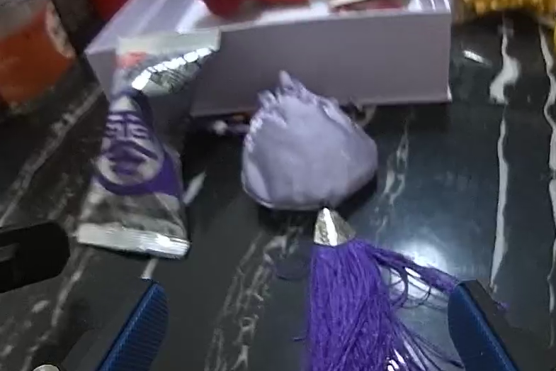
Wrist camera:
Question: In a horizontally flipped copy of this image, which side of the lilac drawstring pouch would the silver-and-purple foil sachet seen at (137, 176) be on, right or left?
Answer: Right

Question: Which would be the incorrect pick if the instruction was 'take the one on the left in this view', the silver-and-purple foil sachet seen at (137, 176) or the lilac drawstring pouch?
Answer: The lilac drawstring pouch

